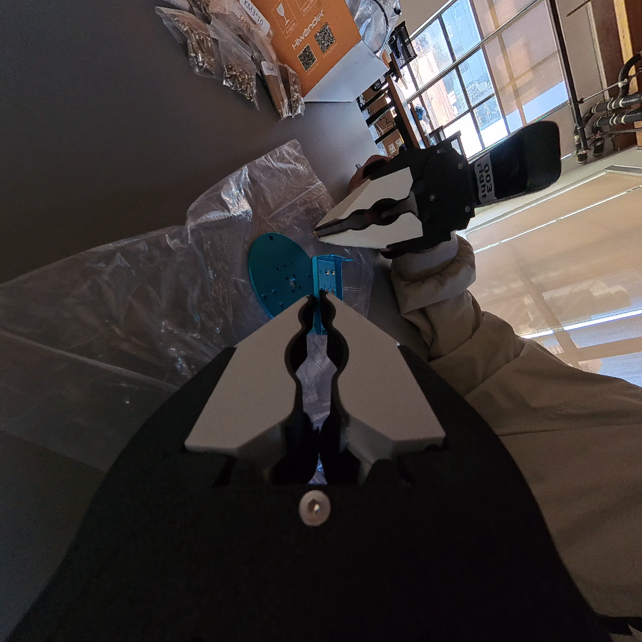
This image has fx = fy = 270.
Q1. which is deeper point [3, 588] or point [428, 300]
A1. point [428, 300]

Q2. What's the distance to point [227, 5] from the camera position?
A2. 21.2 centimeters

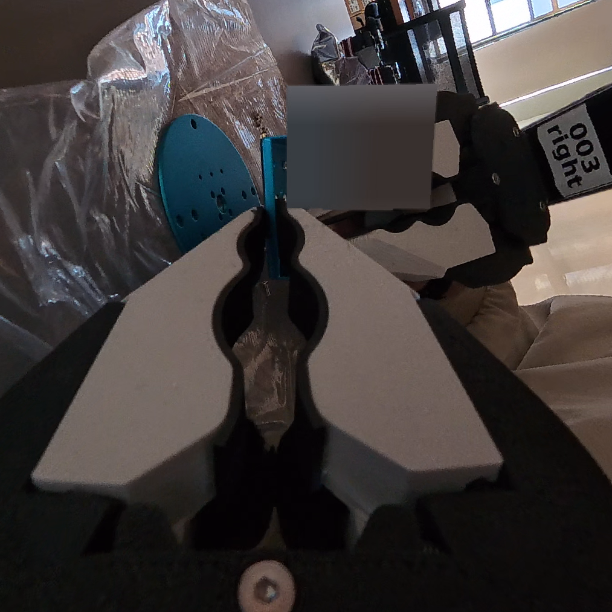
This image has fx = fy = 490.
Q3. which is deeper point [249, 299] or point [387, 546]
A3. point [249, 299]

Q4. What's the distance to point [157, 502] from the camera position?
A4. 6.7 centimeters

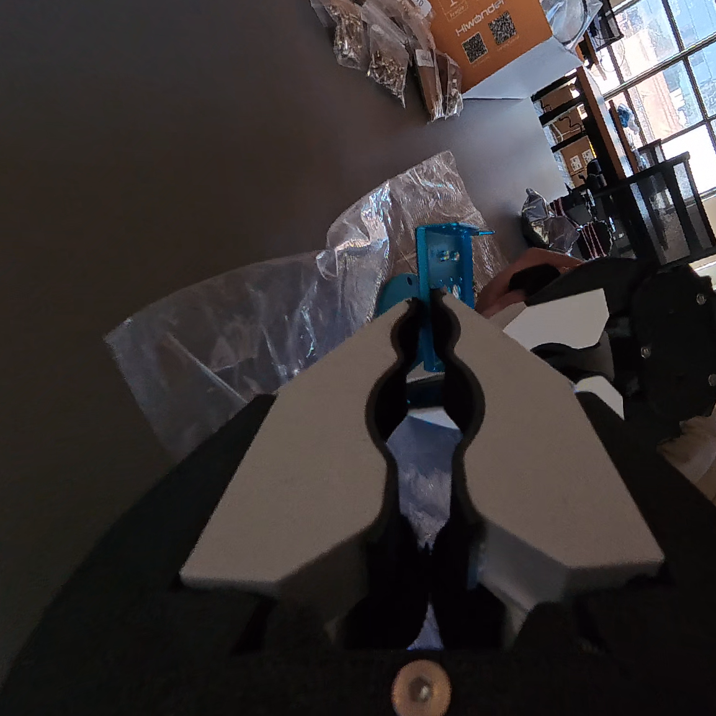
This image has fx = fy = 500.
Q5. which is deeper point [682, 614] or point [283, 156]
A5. point [283, 156]

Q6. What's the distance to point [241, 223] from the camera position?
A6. 17.4 centimeters

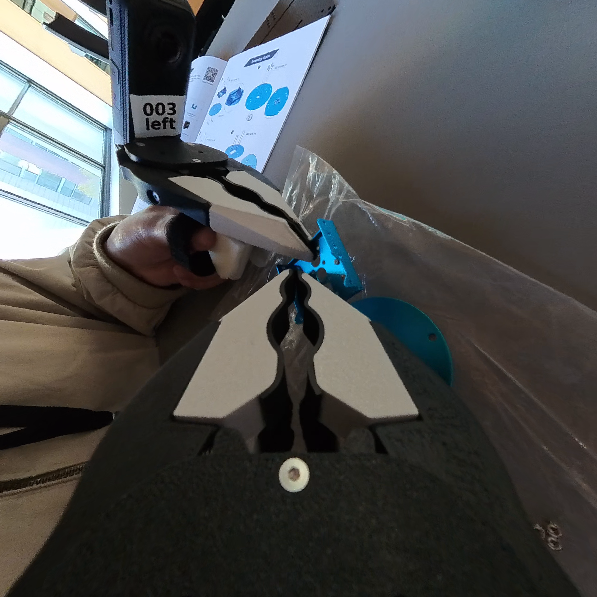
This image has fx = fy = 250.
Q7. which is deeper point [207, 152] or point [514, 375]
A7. point [207, 152]

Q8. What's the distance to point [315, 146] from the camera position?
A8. 22.7 centimeters

